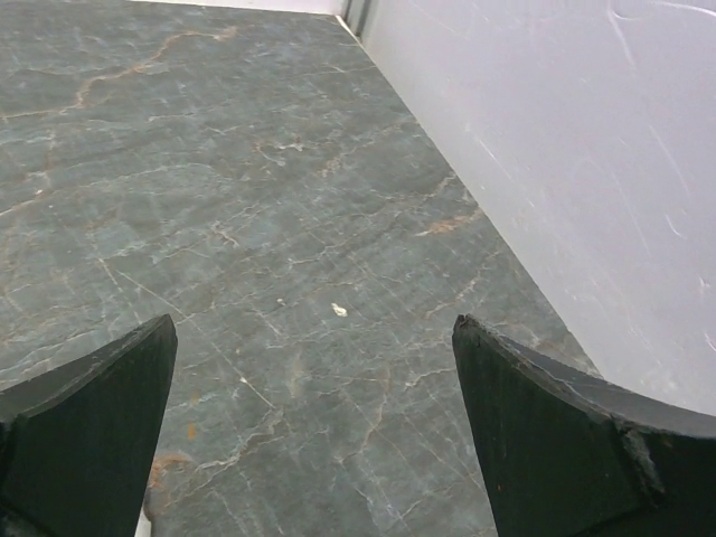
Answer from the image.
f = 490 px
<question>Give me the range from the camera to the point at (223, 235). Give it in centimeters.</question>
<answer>29.2 centimetres</answer>
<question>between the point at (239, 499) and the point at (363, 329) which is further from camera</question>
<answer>the point at (363, 329)</answer>
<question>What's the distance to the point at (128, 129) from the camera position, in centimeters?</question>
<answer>32.8 centimetres</answer>
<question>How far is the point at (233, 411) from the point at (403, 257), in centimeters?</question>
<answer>15.2 centimetres</answer>
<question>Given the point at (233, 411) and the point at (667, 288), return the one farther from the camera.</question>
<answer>the point at (667, 288)</answer>
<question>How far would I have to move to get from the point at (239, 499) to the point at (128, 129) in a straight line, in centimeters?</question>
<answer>25.9 centimetres</answer>
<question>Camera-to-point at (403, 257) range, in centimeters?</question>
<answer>32.4 centimetres</answer>
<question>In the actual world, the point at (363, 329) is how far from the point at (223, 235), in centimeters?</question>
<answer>10.3 centimetres</answer>
